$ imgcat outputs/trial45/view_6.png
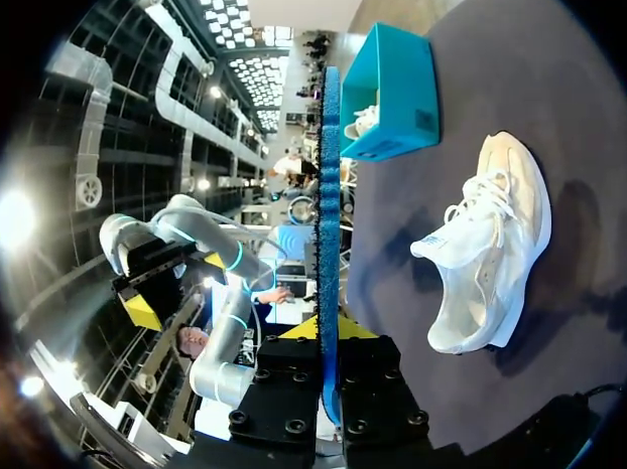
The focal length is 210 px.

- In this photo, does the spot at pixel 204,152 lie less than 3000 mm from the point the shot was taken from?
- No
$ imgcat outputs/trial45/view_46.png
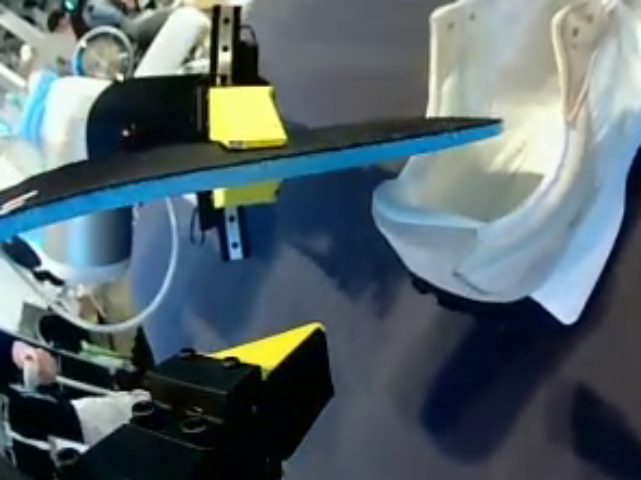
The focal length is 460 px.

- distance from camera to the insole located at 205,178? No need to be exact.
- Approx. 130 mm
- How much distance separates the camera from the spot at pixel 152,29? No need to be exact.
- Approx. 2969 mm
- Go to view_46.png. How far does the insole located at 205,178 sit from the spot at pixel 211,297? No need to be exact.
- Approx. 435 mm
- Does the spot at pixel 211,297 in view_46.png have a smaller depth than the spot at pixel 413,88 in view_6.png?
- No
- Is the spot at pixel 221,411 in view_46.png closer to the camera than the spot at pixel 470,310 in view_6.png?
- Yes
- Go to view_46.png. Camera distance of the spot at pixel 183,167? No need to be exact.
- Approx. 134 mm
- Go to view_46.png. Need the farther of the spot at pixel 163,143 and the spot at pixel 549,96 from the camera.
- The spot at pixel 163,143
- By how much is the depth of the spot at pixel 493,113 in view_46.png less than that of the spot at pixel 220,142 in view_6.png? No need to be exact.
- 6702 mm
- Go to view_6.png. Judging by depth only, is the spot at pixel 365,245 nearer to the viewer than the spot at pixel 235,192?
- Yes
